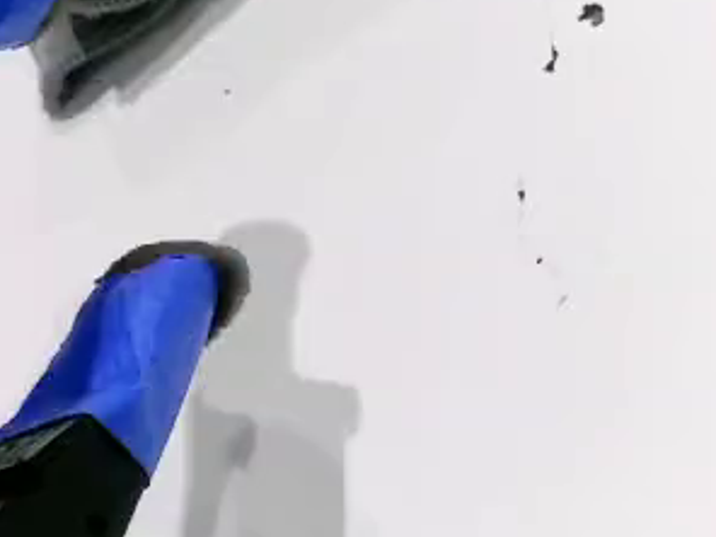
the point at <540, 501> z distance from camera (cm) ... 13.9
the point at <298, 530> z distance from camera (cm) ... 15.7
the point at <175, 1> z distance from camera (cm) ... 19.3
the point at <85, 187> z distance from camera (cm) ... 19.6
